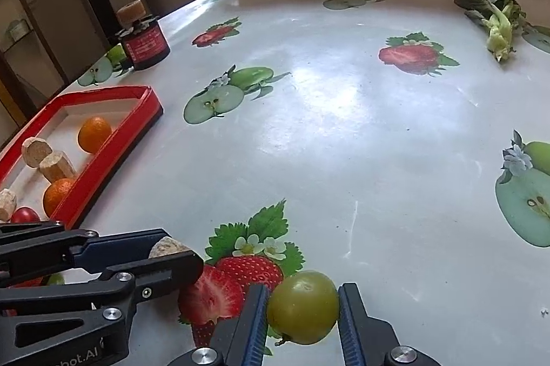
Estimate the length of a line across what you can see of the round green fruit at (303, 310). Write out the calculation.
Real span ≈ 2.7 cm
Edges: (303, 270), (303, 345)
Span in the image = 345 - 270 = 75 px
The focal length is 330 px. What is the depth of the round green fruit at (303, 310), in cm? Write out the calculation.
Depth = focal length × real span / span in the image = 330 × 2.7 / 75 = 11.9 cm
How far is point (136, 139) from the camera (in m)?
0.268
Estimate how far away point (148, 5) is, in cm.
170.7
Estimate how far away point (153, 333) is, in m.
0.159
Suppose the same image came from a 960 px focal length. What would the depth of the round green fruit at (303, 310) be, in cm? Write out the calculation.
Depth = focal length × real span / span in the image = 960 × 2.7 / 75 = 34.6 cm
